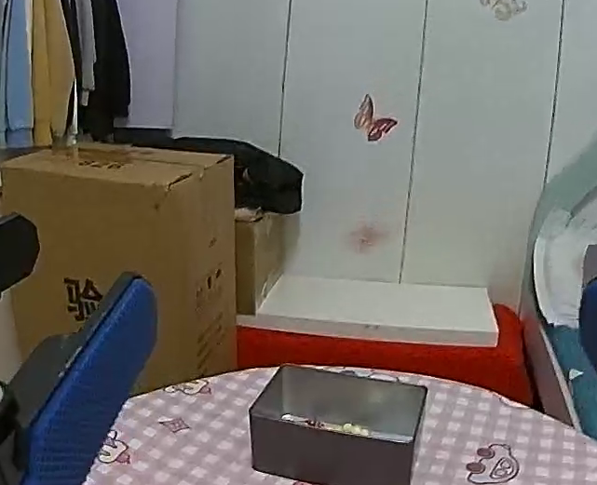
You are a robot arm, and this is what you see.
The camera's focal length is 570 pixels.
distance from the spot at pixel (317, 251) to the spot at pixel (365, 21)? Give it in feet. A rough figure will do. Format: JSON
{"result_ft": 2}
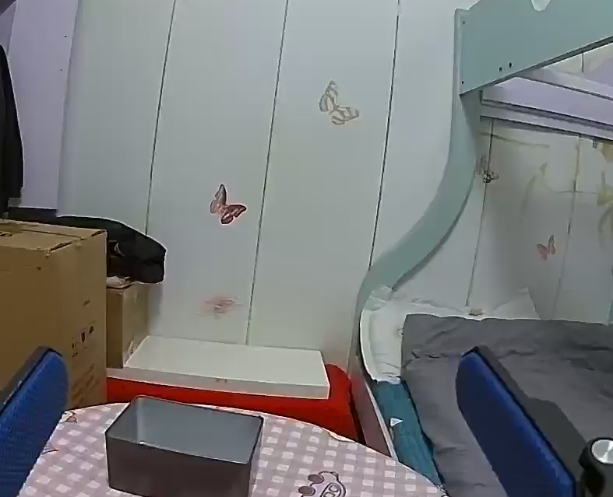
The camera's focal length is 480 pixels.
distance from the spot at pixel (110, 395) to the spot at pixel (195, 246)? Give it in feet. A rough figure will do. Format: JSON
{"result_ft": 2}
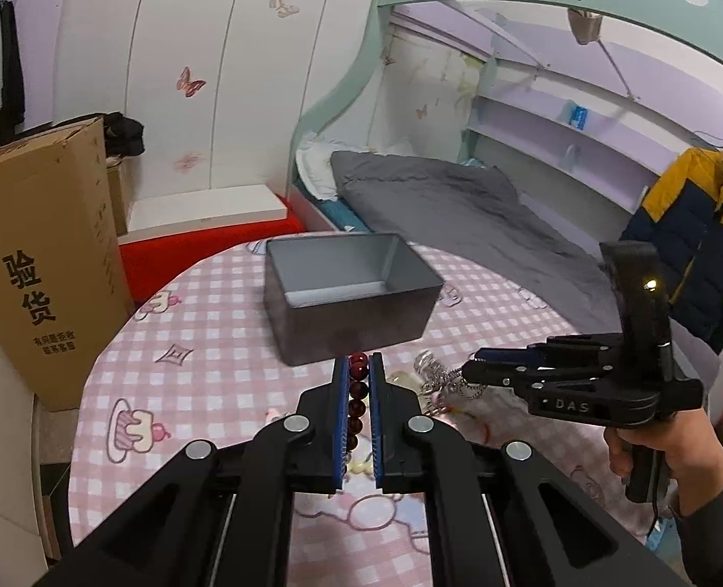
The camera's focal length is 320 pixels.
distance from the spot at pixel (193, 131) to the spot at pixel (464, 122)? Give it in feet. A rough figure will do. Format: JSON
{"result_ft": 5}
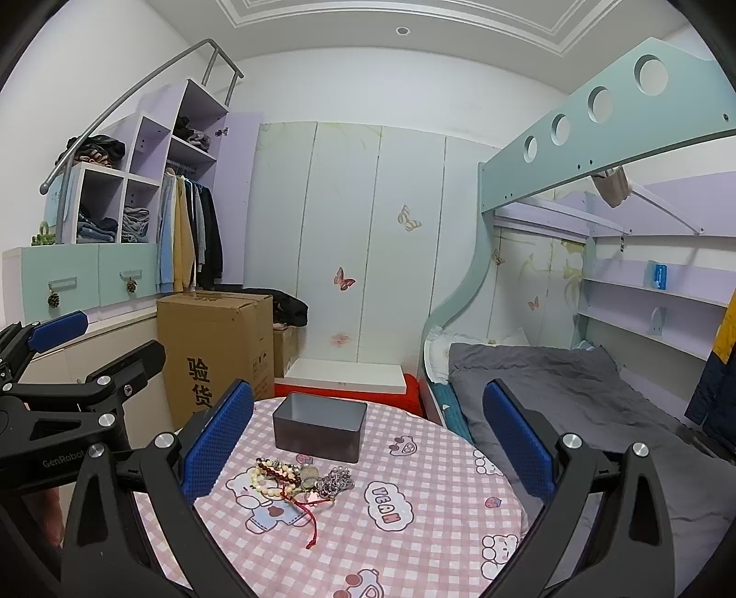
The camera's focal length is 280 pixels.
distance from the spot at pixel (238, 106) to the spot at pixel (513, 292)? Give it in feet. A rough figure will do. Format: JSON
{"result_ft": 7}
